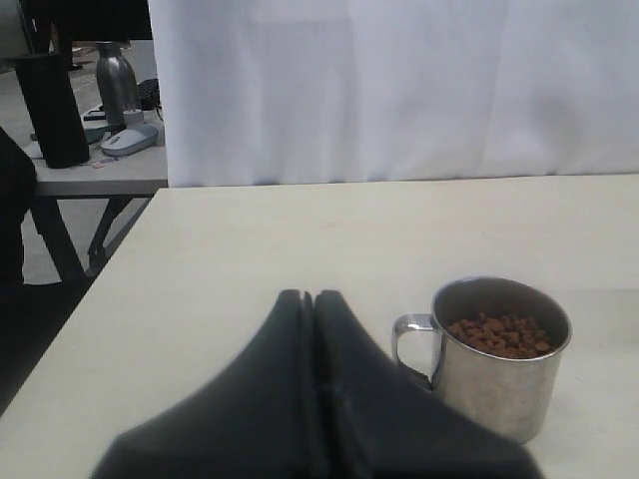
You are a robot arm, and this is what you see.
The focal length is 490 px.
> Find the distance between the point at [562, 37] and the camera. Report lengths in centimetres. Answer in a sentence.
Seen from the camera, the point at [562, 37] lies at a depth of 59.3 centimetres.
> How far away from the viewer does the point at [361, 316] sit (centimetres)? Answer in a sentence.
From the viewpoint of this photo, the point at [361, 316] is 43.1 centimetres away.
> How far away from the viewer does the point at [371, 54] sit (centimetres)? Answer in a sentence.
The z-distance from the camera to the point at [371, 54] is 59.9 centimetres.
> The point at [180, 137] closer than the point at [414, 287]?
No.
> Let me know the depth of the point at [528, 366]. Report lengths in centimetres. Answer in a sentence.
The depth of the point at [528, 366] is 27.9 centimetres.
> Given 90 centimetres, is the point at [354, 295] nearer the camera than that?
Yes.
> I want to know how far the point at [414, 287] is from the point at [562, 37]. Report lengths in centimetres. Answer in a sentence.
Going straight from the point at [414, 287] to the point at [562, 37] covers 36.9 centimetres.
